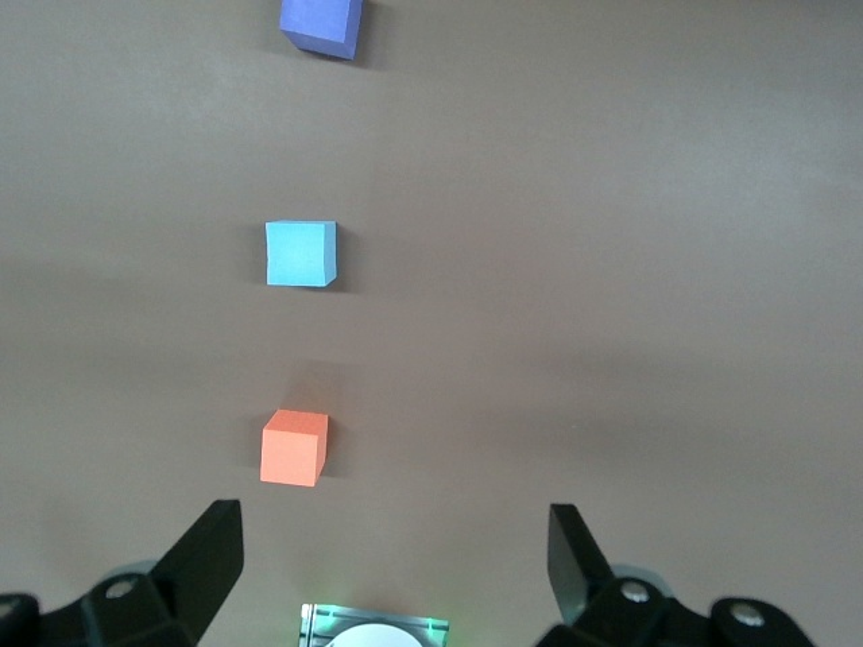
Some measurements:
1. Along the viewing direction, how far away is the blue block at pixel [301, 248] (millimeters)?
roughly 512 millimeters
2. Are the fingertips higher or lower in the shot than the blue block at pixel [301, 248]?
lower
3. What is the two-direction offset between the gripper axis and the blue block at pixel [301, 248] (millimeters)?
left 117 millimeters; up 94 millimeters
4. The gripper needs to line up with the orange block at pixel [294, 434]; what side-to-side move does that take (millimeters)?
left 138 millimeters
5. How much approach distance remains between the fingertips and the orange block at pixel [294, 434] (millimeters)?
roughly 395 millimeters
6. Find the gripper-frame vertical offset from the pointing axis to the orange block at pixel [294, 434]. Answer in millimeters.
down 105 millimeters
